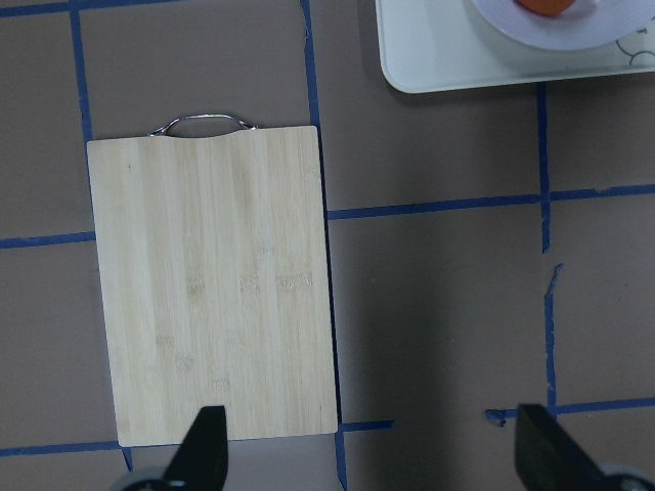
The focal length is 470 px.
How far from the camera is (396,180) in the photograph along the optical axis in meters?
0.506

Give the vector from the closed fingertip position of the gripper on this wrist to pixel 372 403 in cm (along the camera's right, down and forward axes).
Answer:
(3.4, 11.6, 36.8)

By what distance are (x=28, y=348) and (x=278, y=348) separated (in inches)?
10.90

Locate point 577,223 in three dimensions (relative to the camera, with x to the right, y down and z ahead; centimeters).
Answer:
(26.5, -2.6, 50.7)

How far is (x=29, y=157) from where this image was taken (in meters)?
0.503

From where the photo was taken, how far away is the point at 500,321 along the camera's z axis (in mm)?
518

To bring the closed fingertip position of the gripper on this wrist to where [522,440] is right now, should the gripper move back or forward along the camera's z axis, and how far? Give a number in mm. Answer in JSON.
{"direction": "back", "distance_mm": 19}

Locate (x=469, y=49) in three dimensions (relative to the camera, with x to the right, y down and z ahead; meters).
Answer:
(0.144, -0.205, 0.492)

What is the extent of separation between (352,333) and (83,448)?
32.9cm

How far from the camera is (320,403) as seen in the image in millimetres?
519

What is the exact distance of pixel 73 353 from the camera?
0.521 m

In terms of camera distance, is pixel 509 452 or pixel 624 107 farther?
pixel 509 452

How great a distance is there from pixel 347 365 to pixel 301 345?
0.057 m

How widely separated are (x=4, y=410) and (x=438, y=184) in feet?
1.773

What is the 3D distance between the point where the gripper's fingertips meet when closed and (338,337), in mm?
364

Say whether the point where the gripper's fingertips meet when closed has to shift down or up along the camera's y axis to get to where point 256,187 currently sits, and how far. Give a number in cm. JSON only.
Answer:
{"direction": "up", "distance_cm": 12.0}

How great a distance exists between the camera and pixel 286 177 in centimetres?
49.9

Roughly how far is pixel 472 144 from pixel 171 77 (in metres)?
0.324

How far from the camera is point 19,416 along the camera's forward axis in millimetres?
528

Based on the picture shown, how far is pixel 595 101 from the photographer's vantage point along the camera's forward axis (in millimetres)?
498

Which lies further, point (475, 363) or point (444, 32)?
point (475, 363)

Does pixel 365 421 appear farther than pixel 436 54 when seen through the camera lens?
Yes

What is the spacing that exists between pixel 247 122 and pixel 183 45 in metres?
0.102

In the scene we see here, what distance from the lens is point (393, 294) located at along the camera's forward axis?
517 millimetres

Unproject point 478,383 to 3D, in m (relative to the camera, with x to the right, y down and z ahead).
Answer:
(0.164, 0.150, 0.526)
